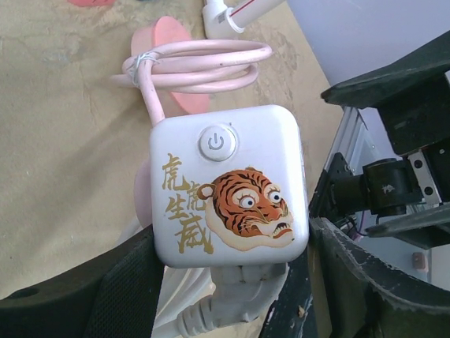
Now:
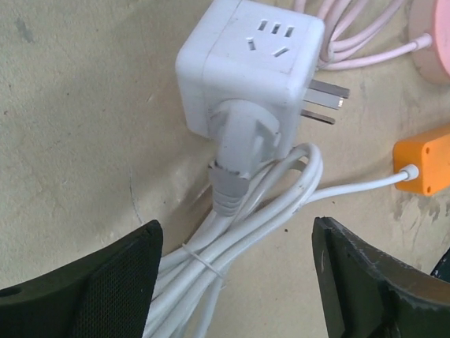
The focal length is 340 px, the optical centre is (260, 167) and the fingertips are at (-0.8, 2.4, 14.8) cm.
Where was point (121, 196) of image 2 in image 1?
out of view
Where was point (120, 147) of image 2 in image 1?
out of view
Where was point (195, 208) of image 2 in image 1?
[47, 256]
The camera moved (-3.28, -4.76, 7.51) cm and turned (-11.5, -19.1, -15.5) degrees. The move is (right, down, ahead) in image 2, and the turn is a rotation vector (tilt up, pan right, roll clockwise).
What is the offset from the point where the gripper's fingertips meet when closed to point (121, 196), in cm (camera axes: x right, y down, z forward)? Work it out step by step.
Match in image 1: out of view, so can't triangulate
Estimated depth ≈ 18.9 cm
Right of the camera = (x − centre x) × depth ÷ focal length = (121 − 260) × 18.9 ÷ 340 = -7.7 cm
Down from the camera = (y − centre y) × depth ÷ focal length = (196 − 167) × 18.9 ÷ 340 = 1.6 cm
From the fingertips = (right, down, depth) − fingertips = (-7.7, 1.6, 18.9) − (-0.8, 2.4, 14.8) = (-6.9, -0.8, 4.1) cm
If I closed now, would that point be between the fingertips? no
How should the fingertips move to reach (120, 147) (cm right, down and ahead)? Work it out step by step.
Match in image 1: out of view, so can't triangulate
Estimated depth ≈ 18.6 cm
Right of the camera = (x − centre x) × depth ÷ focal length = (120 − 260) × 18.6 ÷ 340 = -7.7 cm
Down from the camera = (y − centre y) × depth ÷ focal length = (147 − 167) × 18.6 ÷ 340 = -1.1 cm
From the fingertips = (right, down, depth) − fingertips = (-7.7, -1.1, 18.6) − (-0.8, 2.4, 14.8) = (-6.9, -3.5, 3.8) cm
If I closed now, would that point be between the fingertips? no
